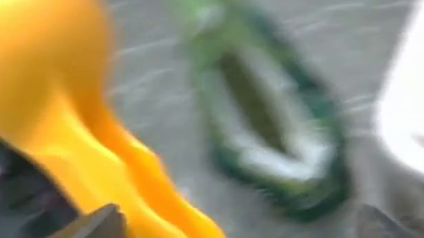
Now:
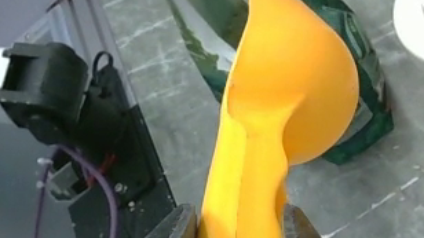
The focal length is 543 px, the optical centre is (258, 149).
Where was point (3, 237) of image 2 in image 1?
out of view
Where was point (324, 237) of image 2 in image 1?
out of view
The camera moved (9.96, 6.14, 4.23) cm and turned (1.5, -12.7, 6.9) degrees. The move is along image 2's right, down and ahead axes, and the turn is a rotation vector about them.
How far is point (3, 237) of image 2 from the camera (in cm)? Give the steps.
Same point in image 1: out of view, so can't triangulate
Depth: about 66.2 cm
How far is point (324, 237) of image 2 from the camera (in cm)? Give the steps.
Same point in image 1: out of view, so can't triangulate
Depth: about 46.6 cm
